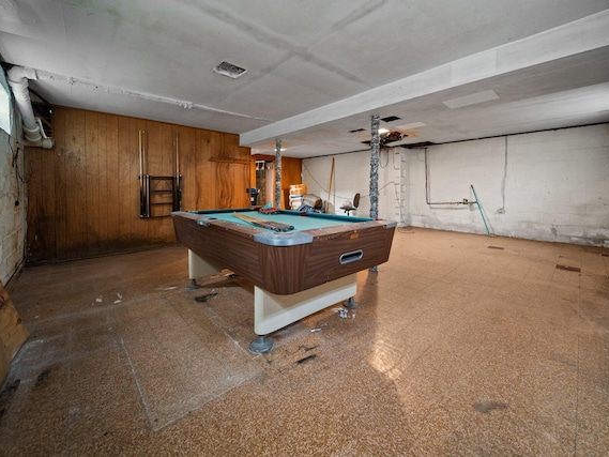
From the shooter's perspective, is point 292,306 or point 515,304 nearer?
point 292,306

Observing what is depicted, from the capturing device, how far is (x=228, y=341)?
1893mm

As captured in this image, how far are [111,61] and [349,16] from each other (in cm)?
248

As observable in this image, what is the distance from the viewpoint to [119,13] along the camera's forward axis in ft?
6.66

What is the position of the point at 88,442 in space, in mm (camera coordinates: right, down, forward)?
(-906, 896, 1102)

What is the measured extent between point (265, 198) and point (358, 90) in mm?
6832

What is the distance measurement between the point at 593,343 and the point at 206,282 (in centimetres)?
347

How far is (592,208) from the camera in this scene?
509cm

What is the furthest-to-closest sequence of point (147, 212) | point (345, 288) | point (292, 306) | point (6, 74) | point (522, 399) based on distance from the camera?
1. point (147, 212)
2. point (6, 74)
3. point (345, 288)
4. point (292, 306)
5. point (522, 399)

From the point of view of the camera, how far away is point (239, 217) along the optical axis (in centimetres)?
279

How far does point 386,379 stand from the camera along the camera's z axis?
1.51 metres

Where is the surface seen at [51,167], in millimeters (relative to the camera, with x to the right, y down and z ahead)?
(-3872, -937, 4026)

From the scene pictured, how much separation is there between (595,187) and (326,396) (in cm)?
677

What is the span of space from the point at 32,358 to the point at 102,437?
101 centimetres

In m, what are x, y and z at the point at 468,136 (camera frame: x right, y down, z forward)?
(3.80, -2.14, 6.13)

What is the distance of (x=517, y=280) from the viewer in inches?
127

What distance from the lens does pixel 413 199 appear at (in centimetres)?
775

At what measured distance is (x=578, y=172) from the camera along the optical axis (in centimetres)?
519

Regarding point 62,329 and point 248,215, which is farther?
point 248,215

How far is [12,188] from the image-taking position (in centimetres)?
309

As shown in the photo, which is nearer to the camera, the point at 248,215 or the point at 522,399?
the point at 522,399

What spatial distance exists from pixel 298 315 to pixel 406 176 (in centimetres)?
672

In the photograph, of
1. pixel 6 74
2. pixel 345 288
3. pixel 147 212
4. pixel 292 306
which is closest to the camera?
pixel 292 306
